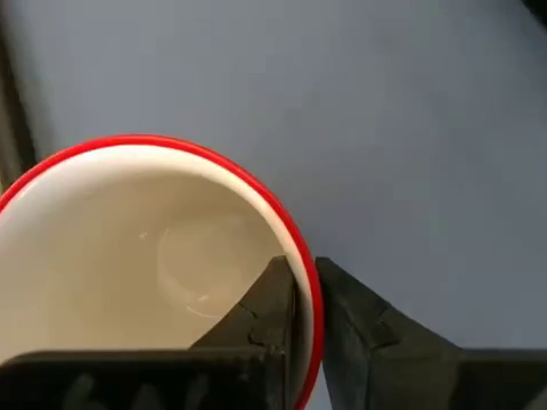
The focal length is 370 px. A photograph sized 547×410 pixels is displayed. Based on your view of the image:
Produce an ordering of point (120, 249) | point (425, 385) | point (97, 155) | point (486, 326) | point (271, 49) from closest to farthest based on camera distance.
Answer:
1. point (425, 385)
2. point (97, 155)
3. point (120, 249)
4. point (486, 326)
5. point (271, 49)

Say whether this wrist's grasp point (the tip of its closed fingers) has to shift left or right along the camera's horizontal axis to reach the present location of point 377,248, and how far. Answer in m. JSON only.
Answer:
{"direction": "right", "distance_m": 0.045}

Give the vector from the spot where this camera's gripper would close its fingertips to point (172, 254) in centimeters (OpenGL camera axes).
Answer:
(-4.6, 0.2, -2.8)

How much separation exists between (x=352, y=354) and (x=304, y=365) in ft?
0.08

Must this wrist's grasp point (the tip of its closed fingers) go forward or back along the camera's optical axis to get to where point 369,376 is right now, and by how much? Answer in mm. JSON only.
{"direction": "back", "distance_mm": 52}

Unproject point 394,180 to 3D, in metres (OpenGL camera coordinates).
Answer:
(0.062, 0.013, -0.191)

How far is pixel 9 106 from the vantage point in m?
0.25

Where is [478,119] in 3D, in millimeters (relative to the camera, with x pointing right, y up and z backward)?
(102, 43, -184)

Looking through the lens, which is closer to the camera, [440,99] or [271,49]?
[440,99]

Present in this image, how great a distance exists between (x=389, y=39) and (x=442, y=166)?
75 mm

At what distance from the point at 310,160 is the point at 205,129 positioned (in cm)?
6.7

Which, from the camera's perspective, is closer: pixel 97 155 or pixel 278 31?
pixel 97 155

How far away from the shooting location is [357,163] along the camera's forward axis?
197 mm

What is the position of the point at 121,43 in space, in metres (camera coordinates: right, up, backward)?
(-0.102, 0.108, -0.246)

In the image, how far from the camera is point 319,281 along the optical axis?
0.291 feet

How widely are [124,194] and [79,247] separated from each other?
0.079 feet

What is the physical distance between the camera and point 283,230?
0.09 m

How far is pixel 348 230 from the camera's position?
0.19 metres

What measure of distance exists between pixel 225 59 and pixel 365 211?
4.88 inches

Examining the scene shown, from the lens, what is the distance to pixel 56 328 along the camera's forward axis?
0.12 m

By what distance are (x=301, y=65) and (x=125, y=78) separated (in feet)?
0.39

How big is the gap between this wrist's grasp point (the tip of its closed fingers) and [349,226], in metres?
0.09

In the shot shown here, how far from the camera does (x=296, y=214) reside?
20.2 cm

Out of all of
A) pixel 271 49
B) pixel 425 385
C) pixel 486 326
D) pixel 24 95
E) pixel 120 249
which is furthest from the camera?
pixel 24 95

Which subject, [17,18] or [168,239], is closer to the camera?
[168,239]

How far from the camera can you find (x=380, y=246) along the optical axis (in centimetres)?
19.0

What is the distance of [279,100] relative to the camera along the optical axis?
0.697 ft
